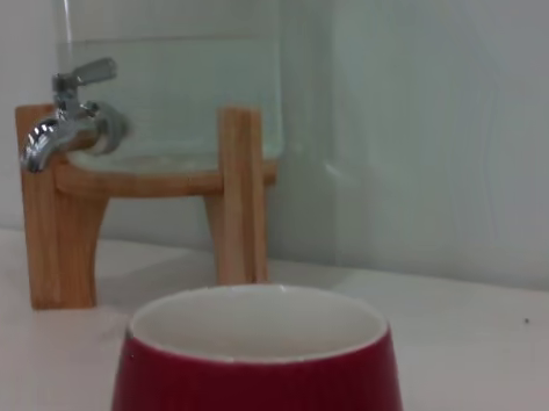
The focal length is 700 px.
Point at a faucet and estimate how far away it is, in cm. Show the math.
Pixel: (67, 127)
Opposite edges: (57, 74), (77, 149)
Apparent size = √((77 − 57)² + (149 − 74)²) = 78 px
Real size ≈ 4.5 cm
Depth = focal length × real size / apparent size = 700 × 4.5 / 78 = 40.4 cm
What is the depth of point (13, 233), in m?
0.73
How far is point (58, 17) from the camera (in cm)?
44.2
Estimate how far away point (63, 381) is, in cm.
38.0
